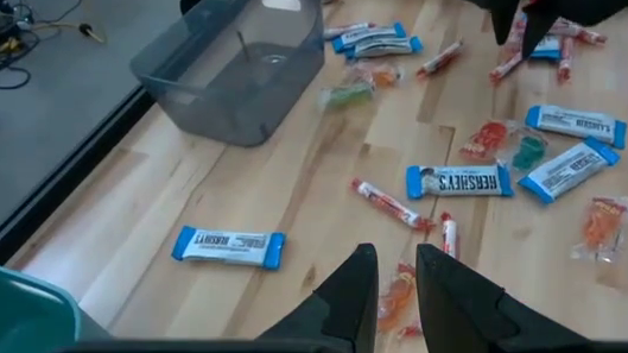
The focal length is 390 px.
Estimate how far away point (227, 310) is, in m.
0.303
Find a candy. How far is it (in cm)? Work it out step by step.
Pixel: (386, 202)
Edge pixels: (351, 182), (430, 229)
Span in the image = √((430 - 351)² + (229 - 182)²) = 92 px
Real span ≈ 8.6 cm
Distance from the camera = focal length · real span / span in the image = 390 · 8.6 / 92 = 36.5 cm
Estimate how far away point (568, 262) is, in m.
0.303
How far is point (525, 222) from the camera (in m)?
0.327
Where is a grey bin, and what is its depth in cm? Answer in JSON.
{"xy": [228, 69], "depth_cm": 49.2}
